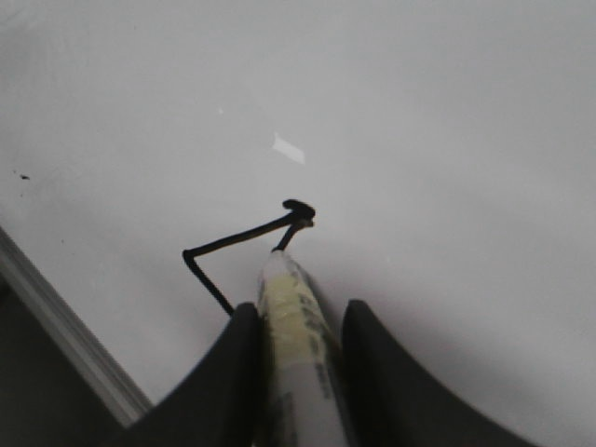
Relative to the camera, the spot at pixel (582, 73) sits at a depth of 5.4 inches.
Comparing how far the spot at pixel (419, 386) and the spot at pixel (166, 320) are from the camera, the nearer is the spot at pixel (419, 386).
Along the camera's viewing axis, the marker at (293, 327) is 3.4 inches out.
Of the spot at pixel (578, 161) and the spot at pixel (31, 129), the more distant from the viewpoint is the spot at pixel (31, 129).
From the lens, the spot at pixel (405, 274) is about 6.1 inches away.
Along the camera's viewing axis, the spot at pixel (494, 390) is 5.6 inches out.
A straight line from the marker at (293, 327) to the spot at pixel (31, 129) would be 8.2 inches long.
